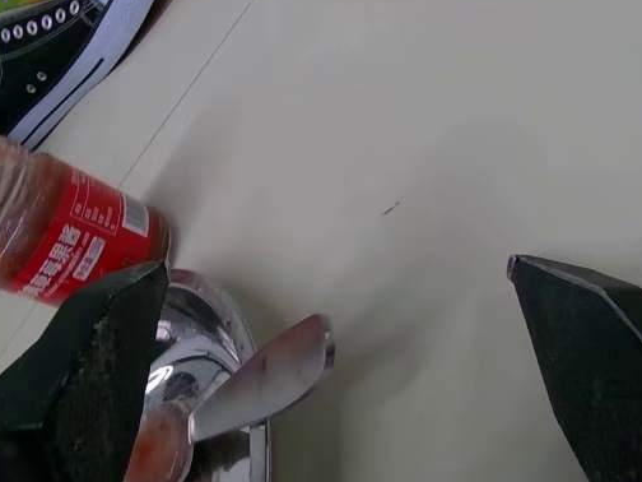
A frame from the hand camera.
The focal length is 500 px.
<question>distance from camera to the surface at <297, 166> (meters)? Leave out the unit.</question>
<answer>0.186</answer>
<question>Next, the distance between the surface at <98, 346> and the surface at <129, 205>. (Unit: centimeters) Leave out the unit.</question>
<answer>16.2</answer>
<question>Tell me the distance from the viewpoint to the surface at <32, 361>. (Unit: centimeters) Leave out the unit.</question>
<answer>6.1</answer>
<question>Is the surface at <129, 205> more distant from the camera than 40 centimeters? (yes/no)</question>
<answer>no</answer>
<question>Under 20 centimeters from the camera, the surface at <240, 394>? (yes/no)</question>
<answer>yes</answer>
